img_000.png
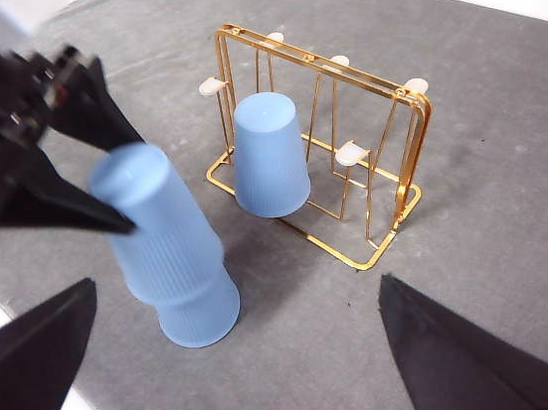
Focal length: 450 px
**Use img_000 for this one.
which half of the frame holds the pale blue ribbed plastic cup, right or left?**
Left.

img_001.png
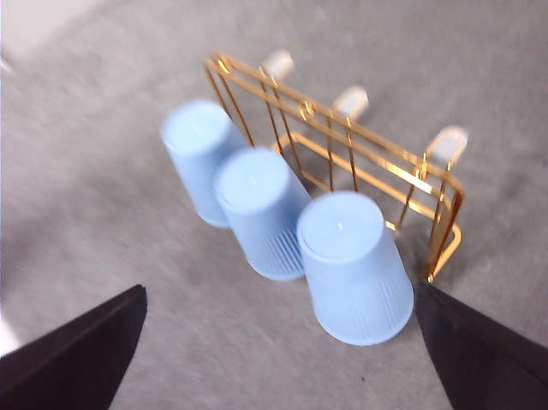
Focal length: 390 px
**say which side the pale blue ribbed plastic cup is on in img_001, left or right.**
Right.

